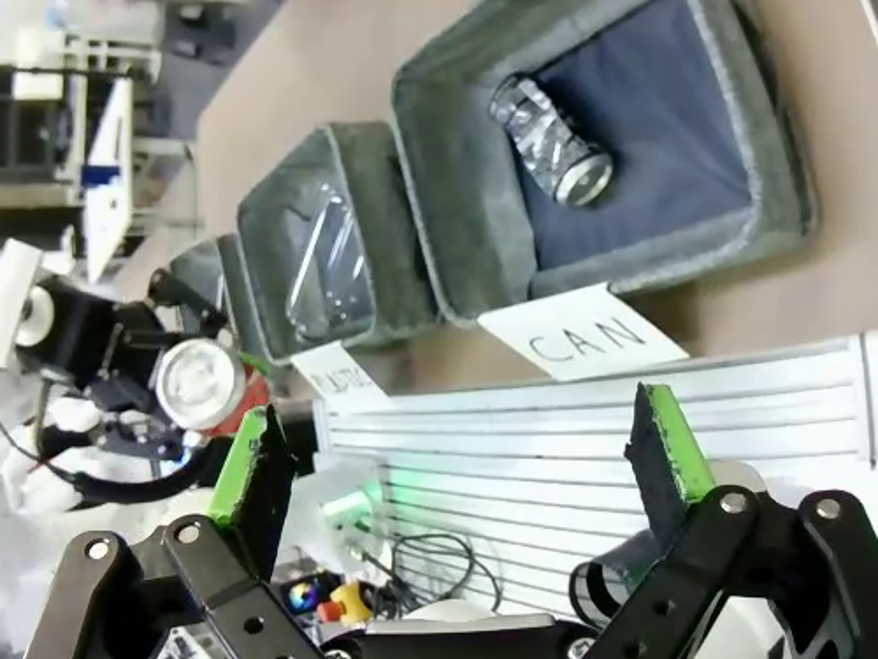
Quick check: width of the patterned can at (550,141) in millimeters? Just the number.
51
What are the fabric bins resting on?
A brown tabletop
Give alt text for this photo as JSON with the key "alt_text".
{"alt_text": "Wrist camera view of a robot gripper with green-edged fingers facing labelled fabric bins on a brown table."}
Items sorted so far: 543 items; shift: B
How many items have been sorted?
So far, 543 items have been sorted.
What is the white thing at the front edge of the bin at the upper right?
It is a paper label with handwriting on it.
